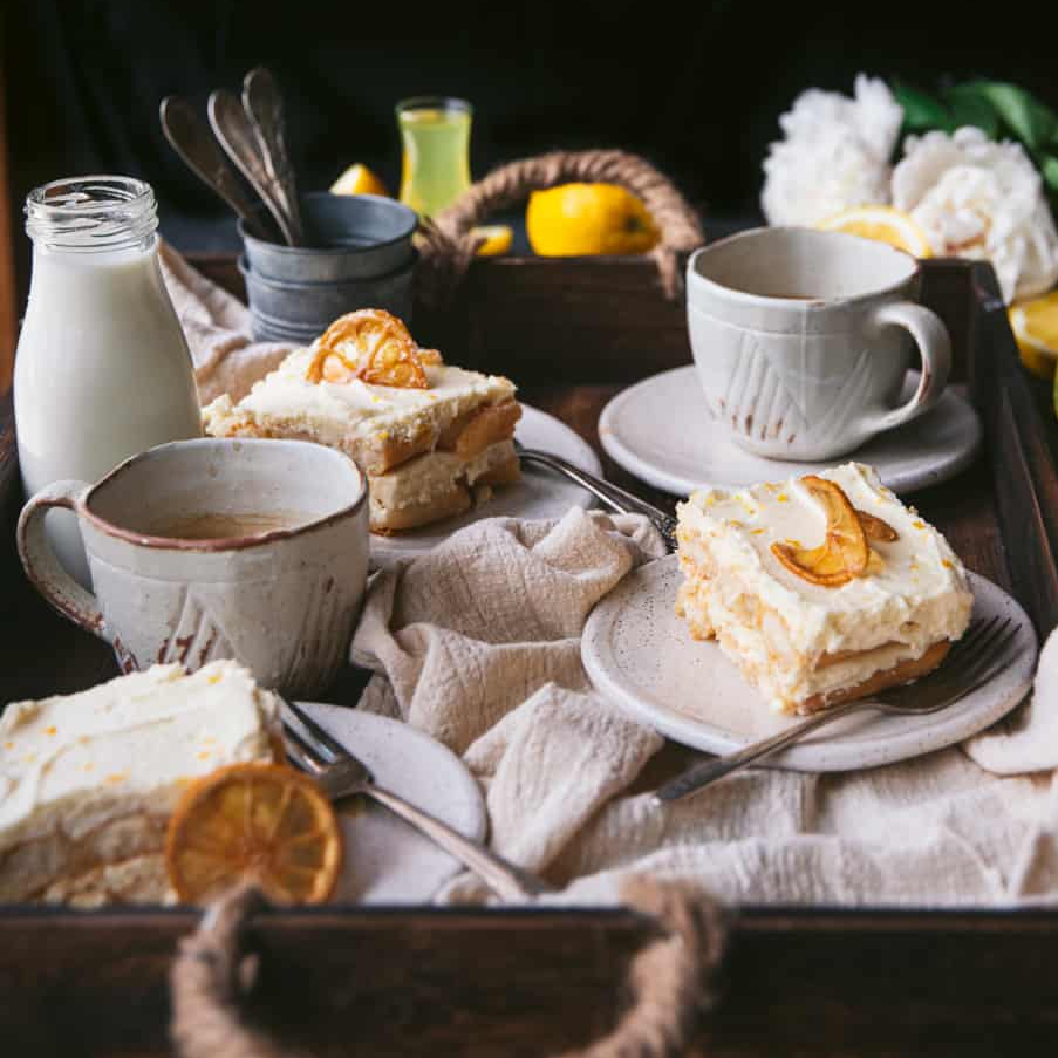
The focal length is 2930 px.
- I'm wondering how far the silver fork near 891,702 is from the white saucer near 738,712. In metres, please. Leave out the unit.
= 0.052
- how far the glass milk bottle near 95,343 from the slice of tiramisu near 388,417
In metres, please. Leave out the unit.
= 0.114
- For the spot at pixel 86,969 and the white ceramic mug near 205,568, which is farther from the camera?
= white ceramic mug near 205,568
